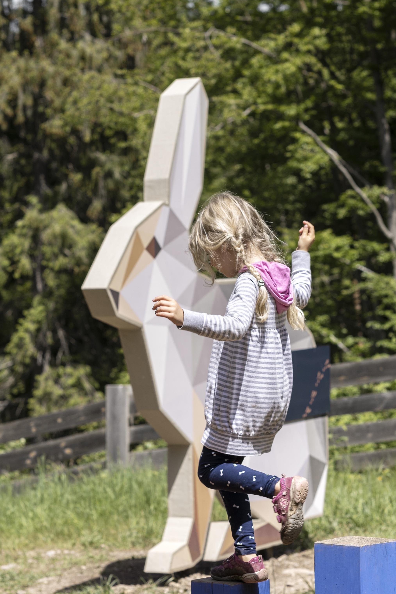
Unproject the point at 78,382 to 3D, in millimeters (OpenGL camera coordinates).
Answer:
(-2287, -1638, -32128)

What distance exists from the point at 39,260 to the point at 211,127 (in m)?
5.95

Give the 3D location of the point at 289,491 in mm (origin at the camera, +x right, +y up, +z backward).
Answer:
(282, -599, -5150)

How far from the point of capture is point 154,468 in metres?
16.6

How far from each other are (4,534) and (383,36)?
1666cm

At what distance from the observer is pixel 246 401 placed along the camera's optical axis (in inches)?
211

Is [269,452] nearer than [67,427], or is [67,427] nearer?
[269,452]

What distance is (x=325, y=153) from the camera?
2784 cm

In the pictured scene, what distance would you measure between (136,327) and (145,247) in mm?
486

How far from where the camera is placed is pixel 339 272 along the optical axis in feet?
93.9

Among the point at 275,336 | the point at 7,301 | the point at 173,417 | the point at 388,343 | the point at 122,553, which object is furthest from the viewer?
the point at 7,301

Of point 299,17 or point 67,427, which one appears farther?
point 299,17

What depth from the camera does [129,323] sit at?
9.22 m

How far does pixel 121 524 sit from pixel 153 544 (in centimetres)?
82

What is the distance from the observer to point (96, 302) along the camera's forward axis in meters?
8.96

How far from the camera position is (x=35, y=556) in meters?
12.3

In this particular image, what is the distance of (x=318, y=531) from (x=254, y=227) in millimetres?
6904

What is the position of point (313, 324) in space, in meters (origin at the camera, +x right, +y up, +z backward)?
(1.90, -0.46, -27.72)

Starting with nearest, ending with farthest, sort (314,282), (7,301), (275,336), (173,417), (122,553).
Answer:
(275,336), (173,417), (122,553), (314,282), (7,301)

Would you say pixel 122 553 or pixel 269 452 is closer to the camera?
pixel 269 452

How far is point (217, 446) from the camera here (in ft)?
17.9

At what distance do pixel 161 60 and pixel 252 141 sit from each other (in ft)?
9.35

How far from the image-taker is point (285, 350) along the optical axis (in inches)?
224
